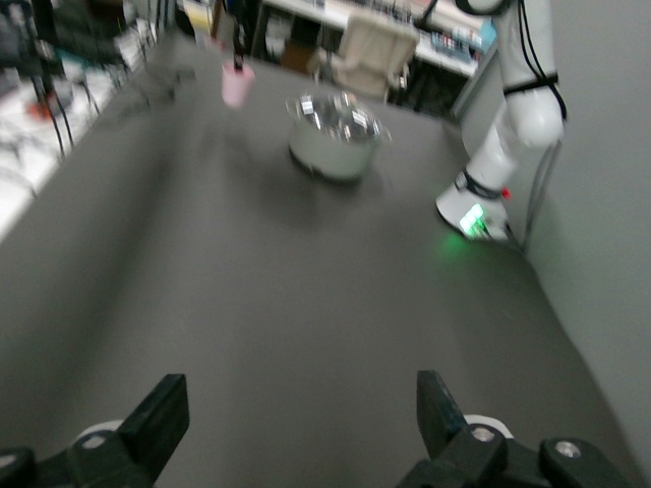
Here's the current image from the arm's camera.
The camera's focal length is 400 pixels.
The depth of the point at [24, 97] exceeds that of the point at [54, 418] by 39.5 cm.
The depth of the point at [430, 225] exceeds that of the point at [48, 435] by 61.5 cm.
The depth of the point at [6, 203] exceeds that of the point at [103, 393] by 16.5 cm.
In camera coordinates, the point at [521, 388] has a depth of 79.4 cm.
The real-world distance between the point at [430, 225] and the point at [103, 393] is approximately 86.0 cm.
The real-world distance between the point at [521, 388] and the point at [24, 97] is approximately 125.8 cm.
